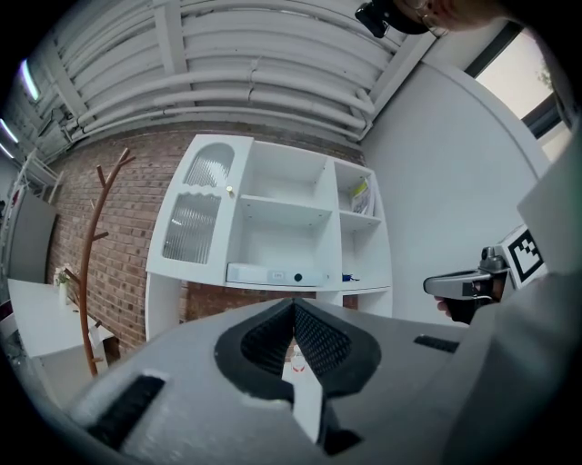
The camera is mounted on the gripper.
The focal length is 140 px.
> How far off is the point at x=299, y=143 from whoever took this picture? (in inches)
42.3 in
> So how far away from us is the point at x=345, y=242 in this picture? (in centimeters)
80.1 cm
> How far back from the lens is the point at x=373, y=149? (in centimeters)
111.2 cm
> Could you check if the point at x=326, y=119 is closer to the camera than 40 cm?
No
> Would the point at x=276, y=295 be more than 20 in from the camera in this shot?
Yes
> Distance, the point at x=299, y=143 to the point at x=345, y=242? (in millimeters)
910 mm
